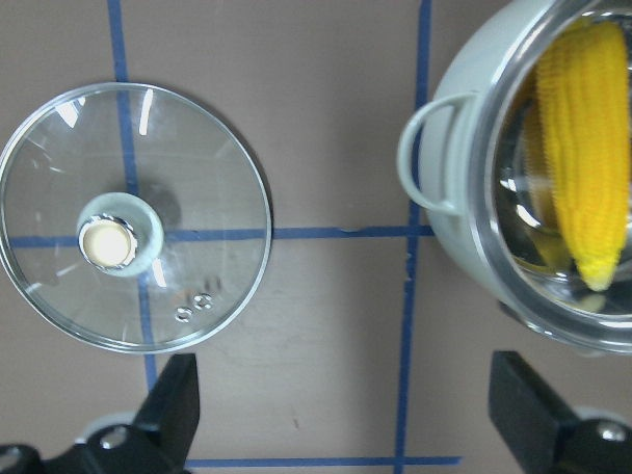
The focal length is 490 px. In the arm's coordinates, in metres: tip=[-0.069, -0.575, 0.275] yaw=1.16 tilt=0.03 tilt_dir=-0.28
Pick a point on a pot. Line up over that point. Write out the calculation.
Pot: pixel (473, 191)
Spot straight below the gripper: (327, 221)
Offset right in the image: about 0.080 m
Offset up in the image: about 0.040 m
Image right, in the arm's axes = (cos(yaw), sin(yaw)) = (cos(1.16), sin(1.16)) = (0.399, 0.917)
Image up, in the arm's axes = (-sin(yaw), cos(yaw)) = (-0.917, 0.399)
Move = offset right * image right + offset up * image up = 0.080 * (0.399, 0.917) + 0.040 * (-0.917, 0.399) = (-0.005, 0.089) m
Target = tip + move = (-0.069, -0.575) + (-0.005, 0.089) = (-0.074, -0.486) m
Length of the move = sqrt((-0.005)^2 + 0.089^2) = 0.089 m
Already lined up (within 0.02 m)? 0.089 >= 0.02, so no
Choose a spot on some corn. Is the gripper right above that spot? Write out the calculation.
Corn: pixel (582, 70)
Spot straight below the gripper: (327, 221)
Offset right in the image: about 0.153 m
Offset up in the image: about 0.109 m
Image right, in the arm's axes = (cos(yaw), sin(yaw)) = (cos(1.16), sin(1.16)) = (0.399, 0.917)
Image up, in the arm's axes = (-sin(yaw), cos(yaw)) = (-0.917, 0.399)
Move = offset right * image right + offset up * image up = 0.153 * (0.399, 0.917) + 0.109 * (-0.917, 0.399) = (-0.039, 0.184) m
Target = tip + move = (-0.069, -0.575) + (-0.039, 0.184) = (-0.108, -0.391) m
Length of the move = sqrt((-0.039)^2 + 0.184^2) = 0.188 m
Lined up (within 0.02 m)? 0.188 >= 0.02, so no
